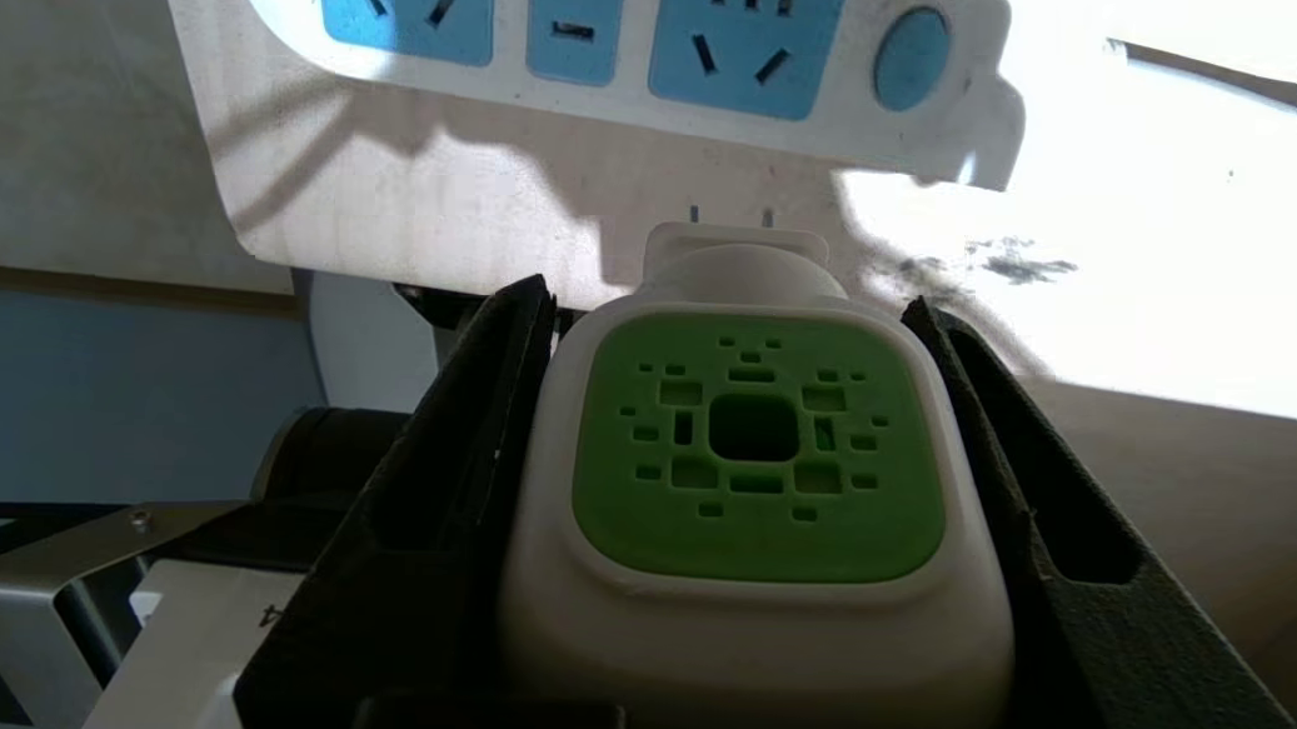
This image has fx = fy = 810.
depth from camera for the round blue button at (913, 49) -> 18.9 centimetres
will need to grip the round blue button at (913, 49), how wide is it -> 1.6 centimetres
